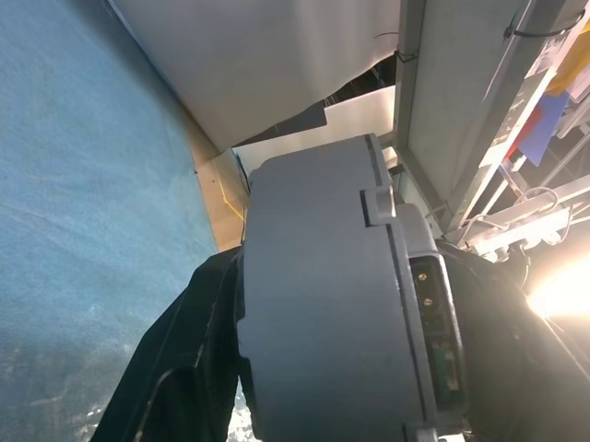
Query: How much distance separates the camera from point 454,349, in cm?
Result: 6.5 centimetres
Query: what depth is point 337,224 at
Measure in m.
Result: 0.070 metres
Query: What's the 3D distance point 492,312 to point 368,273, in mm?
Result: 25 millimetres
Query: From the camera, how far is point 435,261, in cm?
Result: 6.9 centimetres
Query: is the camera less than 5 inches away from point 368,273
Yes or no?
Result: Yes
